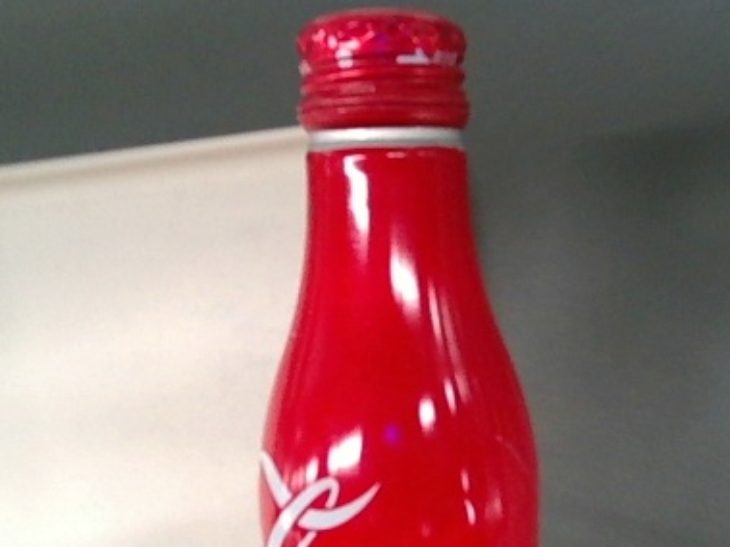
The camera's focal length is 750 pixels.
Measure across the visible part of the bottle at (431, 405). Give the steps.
Real size ≈ 4.3 cm
Endpoints: (270, 405), (524, 405)
Size in the image = 524 - 270 = 254 px
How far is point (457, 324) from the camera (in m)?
0.119
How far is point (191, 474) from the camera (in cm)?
26.6
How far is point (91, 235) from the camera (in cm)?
25.4
